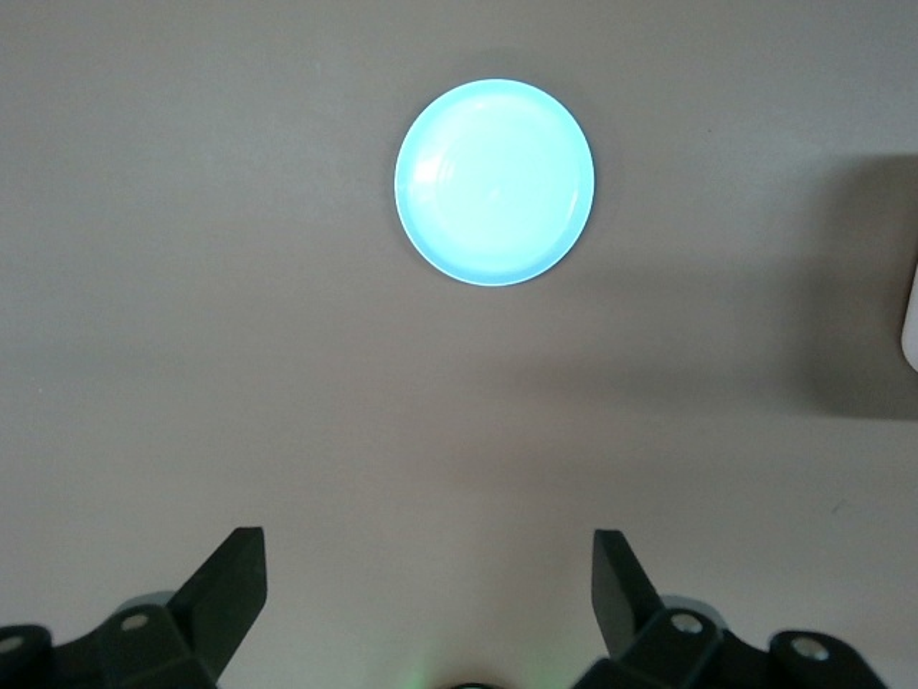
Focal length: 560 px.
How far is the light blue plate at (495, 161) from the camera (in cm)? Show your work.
Real size ≈ 18.5 cm
Edges: (494, 81), (494, 284)
Size in the image = 284 − 81 = 203 px
Depth = focal length × real size ÷ size in the image = 560 × 18.5 ÷ 203 = 51.0 cm
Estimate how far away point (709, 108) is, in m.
0.509
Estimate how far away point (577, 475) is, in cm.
60.2
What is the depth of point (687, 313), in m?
0.555
